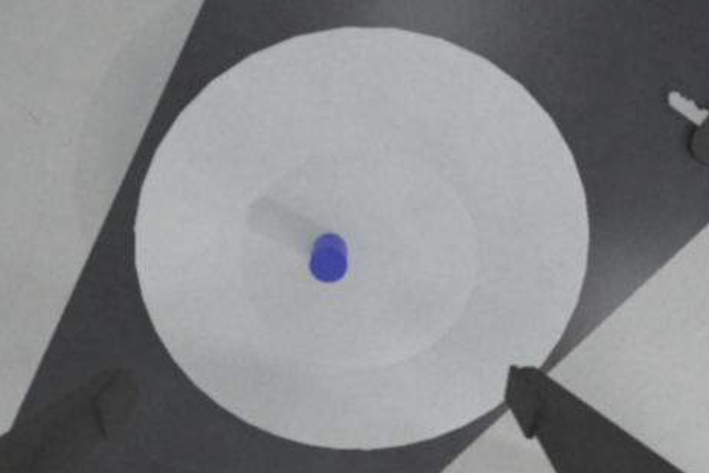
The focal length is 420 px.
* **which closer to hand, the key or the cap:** The cap.
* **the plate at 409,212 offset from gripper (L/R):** 3.9 centimeters to the right.
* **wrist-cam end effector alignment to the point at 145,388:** 11.5 centimeters to the left / 8.9 centimeters down.
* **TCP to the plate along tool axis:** 10.4 centimeters.
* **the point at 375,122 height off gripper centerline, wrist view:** 6.4 centimeters up.
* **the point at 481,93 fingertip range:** 13.3 centimeters.
